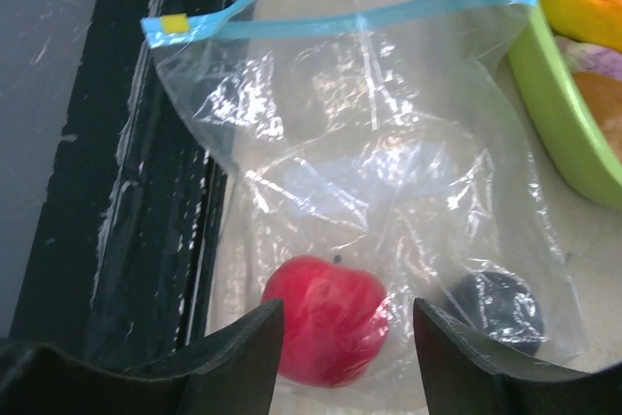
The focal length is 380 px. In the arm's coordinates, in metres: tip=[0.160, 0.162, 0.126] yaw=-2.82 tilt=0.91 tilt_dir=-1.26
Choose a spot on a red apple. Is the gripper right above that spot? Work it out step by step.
Red apple: at (331, 294)
Spot straight below the gripper: (345, 297)
Gap right in the picture: about -0.008 m
Gap up in the picture: about 0.003 m
Picture right, in the arm's axes = (cos(yaw), sin(yaw)) = (cos(-2.82), sin(-2.82)) = (-0.949, -0.316)
Picture up, in the arm's axes = (-sin(yaw), cos(yaw)) = (0.316, -0.949)
Move = gap right * picture right + gap up * picture up = -0.008 * (-0.949, -0.316) + 0.003 * (0.316, -0.949) = (0.009, 0.000) m
New position = tip + move = (0.160, 0.162) + (0.009, 0.000) = (0.169, 0.162) m
Length of the move = sqrt(0.009^2 + 0.000^2) = 0.009 m
Lined up (within 0.02 m)? 0.009 < 0.02, so yes
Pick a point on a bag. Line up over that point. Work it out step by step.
Bag: at (346, 109)
Spot straight below the gripper: (345, 297)
Gap right in the picture: about 0.001 m
Gap up in the picture: about 0.140 m
Picture right, in the arm's axes = (cos(yaw), sin(yaw)) = (cos(-2.82), sin(-2.82)) = (-0.949, -0.316)
Picture up, in the arm's axes = (-sin(yaw), cos(yaw)) = (0.316, -0.949)
Move = gap right * picture right + gap up * picture up = 0.001 * (-0.949, -0.316) + 0.140 * (0.316, -0.949) = (0.043, -0.133) m
New position = tip + move = (0.160, 0.162) + (0.043, -0.133) = (0.203, 0.029) m
Length of the move = sqrt(0.043^2 + (-0.133)^2) = 0.140 m
Lined up before the move (within 0.02 m)? 0.140 >= 0.02, so no
